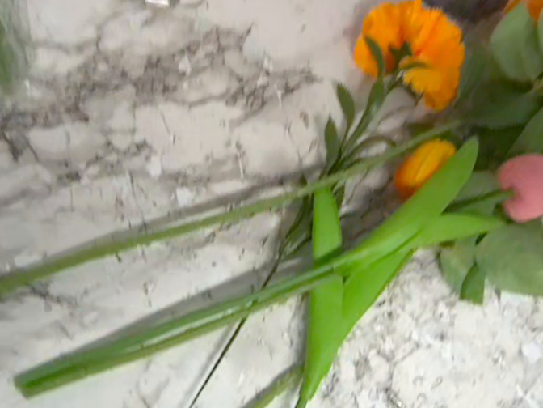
In this photo, which edge of the pink tulip located at (536,184) faces toward the orange marigold: left or right? left
After a horizontal flip of the image, would the pink tulip located at (536,184) sit on the right side of the orange marigold? no
